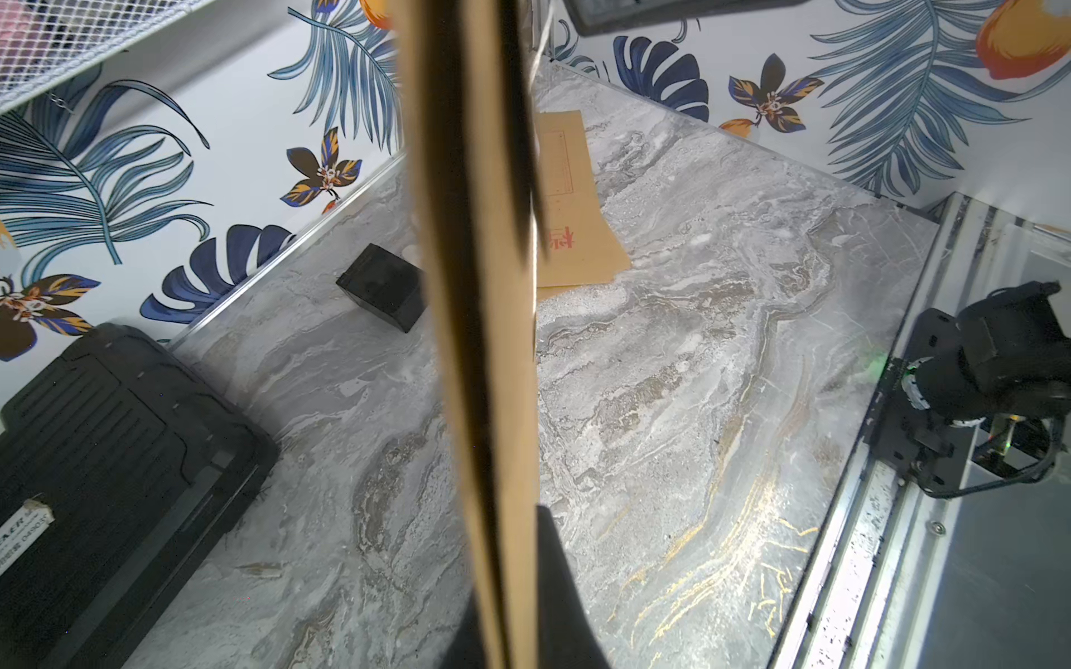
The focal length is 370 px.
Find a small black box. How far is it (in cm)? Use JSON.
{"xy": [381, 280], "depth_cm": 47.8}
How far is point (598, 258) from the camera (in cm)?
51.2
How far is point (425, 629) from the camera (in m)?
0.348
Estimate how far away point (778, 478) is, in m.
0.385
